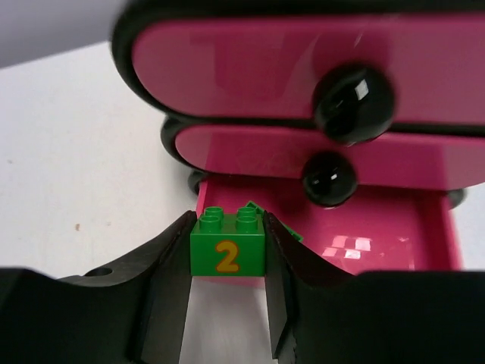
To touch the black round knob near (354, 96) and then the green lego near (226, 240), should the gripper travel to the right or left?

left

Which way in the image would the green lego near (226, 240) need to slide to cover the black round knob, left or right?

right

